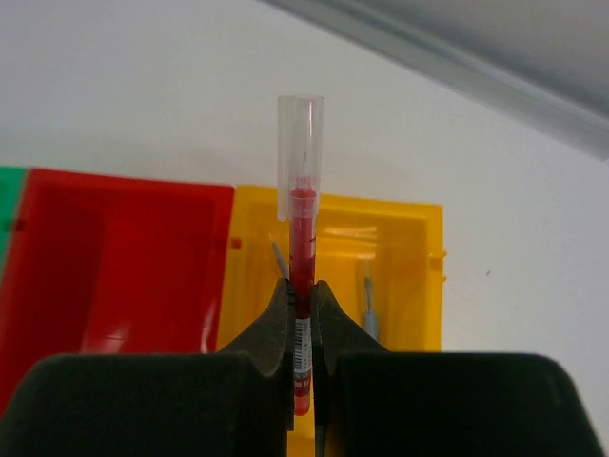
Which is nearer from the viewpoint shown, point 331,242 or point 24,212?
point 24,212

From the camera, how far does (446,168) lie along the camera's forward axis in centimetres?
30.2

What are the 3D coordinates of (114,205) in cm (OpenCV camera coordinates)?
(-12.3, -1.6, 23.6)

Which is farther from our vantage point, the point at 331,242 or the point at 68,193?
the point at 331,242

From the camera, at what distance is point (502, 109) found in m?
0.320

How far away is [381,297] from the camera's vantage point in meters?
0.272

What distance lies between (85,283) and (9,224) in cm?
6.3

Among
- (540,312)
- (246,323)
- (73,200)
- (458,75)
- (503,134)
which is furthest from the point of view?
(458,75)

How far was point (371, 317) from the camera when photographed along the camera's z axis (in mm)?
265

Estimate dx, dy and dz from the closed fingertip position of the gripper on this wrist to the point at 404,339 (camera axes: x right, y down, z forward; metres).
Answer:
(0.060, 0.043, 0.079)

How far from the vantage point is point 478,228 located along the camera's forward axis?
0.292 meters

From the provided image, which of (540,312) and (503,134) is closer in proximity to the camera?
(540,312)

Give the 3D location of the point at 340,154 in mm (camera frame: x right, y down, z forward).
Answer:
(25, -62, 304)

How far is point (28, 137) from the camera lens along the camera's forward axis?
30.1 centimetres

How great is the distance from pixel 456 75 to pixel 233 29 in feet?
0.667

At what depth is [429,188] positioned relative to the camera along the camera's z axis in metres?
0.299

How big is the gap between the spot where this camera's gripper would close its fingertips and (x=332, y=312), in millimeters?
44

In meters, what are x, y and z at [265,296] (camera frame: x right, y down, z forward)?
(-0.029, 0.043, 0.248)

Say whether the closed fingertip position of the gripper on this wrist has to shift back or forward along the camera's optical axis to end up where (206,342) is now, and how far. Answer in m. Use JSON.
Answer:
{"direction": "forward", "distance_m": 0.048}

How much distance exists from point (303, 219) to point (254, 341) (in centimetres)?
4.7

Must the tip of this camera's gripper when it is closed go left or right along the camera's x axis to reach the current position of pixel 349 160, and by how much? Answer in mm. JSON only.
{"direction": "right", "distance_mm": 35}

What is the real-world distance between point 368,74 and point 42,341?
0.307 metres

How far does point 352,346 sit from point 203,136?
26.3 centimetres

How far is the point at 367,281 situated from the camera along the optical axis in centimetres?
27.6

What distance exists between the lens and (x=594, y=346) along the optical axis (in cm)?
27.5

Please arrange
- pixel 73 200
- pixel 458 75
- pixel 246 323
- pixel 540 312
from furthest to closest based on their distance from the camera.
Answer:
pixel 458 75
pixel 540 312
pixel 73 200
pixel 246 323

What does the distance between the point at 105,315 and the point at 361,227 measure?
0.631 ft
